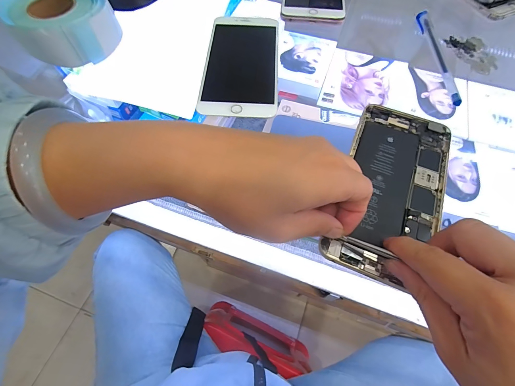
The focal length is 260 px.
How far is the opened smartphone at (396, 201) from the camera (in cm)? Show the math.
Edge pixels: (420, 117), (367, 277)
Actual size across the line of sight ≈ 13.2 cm
Size in the image = √((420 - 367)² + (277 - 117)²) = 169 px
Distance = focal length × actual size / size in the image = 260 × 13.2 / 169 = 20.3 cm
